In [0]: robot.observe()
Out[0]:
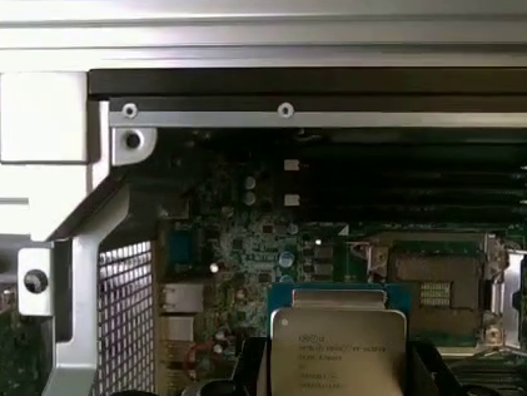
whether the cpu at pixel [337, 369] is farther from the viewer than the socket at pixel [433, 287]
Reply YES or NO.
NO
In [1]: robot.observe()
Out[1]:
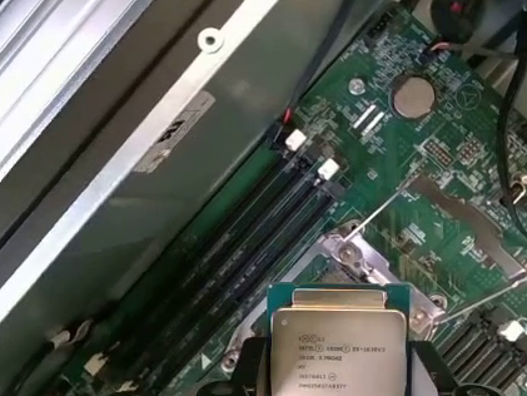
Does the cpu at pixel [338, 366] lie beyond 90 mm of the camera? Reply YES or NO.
YES
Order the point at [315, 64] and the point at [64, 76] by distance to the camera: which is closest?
I'd say the point at [315, 64].
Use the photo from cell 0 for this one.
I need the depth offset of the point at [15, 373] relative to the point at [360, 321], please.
About 142 mm.
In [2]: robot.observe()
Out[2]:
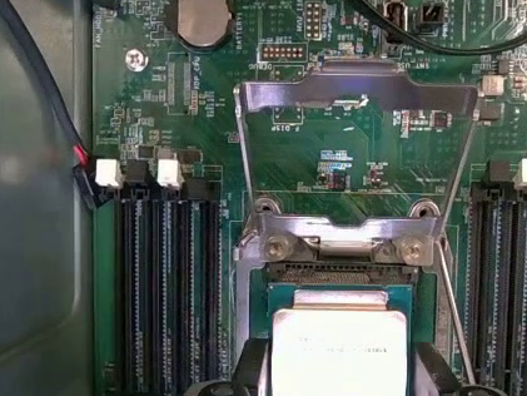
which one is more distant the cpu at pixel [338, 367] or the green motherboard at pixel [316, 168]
The green motherboard, I'd say.
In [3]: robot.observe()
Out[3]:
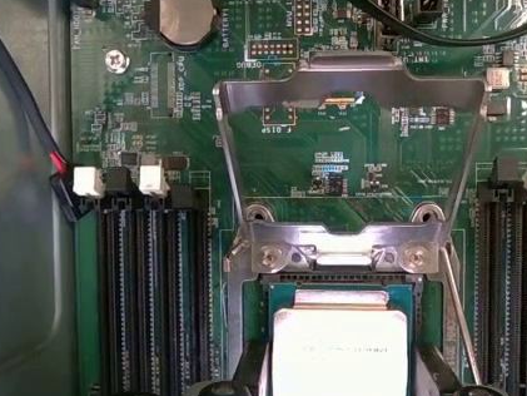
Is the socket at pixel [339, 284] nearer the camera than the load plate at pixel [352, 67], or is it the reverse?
the load plate
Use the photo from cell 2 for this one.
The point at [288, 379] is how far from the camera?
I'd say 139 mm.
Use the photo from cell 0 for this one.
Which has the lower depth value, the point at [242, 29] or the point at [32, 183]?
The point at [32, 183].
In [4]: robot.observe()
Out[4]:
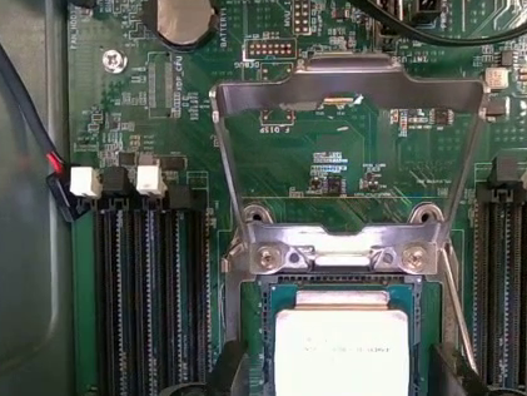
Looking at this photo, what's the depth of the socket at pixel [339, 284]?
I'd say 154 mm.
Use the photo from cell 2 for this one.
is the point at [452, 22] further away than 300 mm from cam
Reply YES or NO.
NO
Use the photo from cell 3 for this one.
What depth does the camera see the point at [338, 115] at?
Close to 160 mm.
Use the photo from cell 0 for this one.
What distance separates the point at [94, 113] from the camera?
164 mm, roughly.
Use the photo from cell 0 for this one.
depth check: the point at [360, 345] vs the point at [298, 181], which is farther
The point at [298, 181] is deeper.
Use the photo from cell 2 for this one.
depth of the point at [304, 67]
I'd say 173 mm.
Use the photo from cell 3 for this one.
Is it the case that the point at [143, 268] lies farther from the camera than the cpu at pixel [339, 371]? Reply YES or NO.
YES
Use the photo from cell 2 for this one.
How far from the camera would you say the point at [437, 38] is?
166 mm or so.
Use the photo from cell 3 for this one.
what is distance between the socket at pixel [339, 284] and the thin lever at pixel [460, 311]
Close to 40 mm.
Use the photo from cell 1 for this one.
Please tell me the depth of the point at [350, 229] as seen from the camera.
Close to 243 mm.
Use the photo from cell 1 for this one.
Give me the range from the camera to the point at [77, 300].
211 mm from the camera.
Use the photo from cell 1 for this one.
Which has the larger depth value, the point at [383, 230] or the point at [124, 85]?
The point at [383, 230], it's more distant.
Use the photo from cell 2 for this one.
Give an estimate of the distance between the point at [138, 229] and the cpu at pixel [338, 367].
Close to 86 mm.
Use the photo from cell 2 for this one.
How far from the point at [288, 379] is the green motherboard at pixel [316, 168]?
I get 72 mm.
